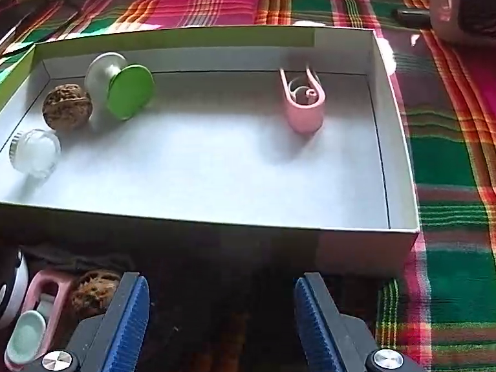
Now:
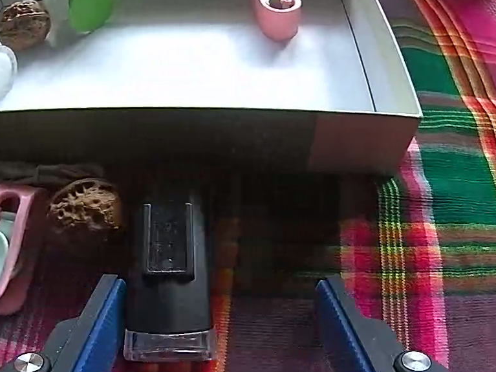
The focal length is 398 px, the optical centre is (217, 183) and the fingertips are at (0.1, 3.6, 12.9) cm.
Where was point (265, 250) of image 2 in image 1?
[267, 344]
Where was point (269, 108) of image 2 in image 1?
[276, 226]
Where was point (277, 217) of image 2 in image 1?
[282, 313]
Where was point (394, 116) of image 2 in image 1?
[391, 232]
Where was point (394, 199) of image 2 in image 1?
[393, 300]
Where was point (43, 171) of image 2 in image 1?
[79, 260]
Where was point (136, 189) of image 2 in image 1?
[159, 283]
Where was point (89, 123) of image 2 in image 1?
[121, 226]
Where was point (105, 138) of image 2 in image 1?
[135, 238]
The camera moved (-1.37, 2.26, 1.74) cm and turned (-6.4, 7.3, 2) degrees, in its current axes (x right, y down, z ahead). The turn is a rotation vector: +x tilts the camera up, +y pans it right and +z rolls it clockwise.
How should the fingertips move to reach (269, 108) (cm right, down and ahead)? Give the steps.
In image 1: (276, 226)
Lens distortion: small
With the camera's turn undone = (276, 226) rotated by (6.4, -7.3, -2) degrees = (225, 180)
Parallax in y = 180 - 108 = 72 px
Pixels from centre = 180 - 183 = -3 px
Depth = (focal length * move down - pixels from centre * move ahead) / parallax = (398 * 2.26 - (-3) * 1.74) / 72 = (899.48 - (-5.22)) / 72 = 904.7 / 72 = 12.6 cm
Right of the camera = (x - centre x) * depth / focal length = (269 - 217) * 12.6 / 398 = 1.6 cm
Down from the camera = (y - centre y) * depth / focal length = (108 - 183) * 12.6 / 398 = -2.4 cm
Offset = (right, down, depth) - fingertips = (1.6, -2.4, 12.6) - (0.1, 3.6, 12.9) = (1.5, -6.0, -0.3) cm
Would the fingertips close on that exact spot? no
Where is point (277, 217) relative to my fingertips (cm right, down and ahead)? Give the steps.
In image 1: (282, 313)
Lens distortion: too large to triangulate
Estimated depth ~ 14.2 cm
Right of the camera = (x - centre x) * depth / focal length = (277 - 217) * 14.2 / 398 = 2.1 cm
Down from the camera = (y - centre y) * depth / focal length = (217 - 183) * 14.2 / 398 = 1.2 cm
Offset = (right, down, depth) - fingertips = (2.1, 1.2, 14.2) - (0.1, 3.6, 12.9) = (2.0, -2.4, 1.3) cm
Would the fingertips close on that exact spot? no
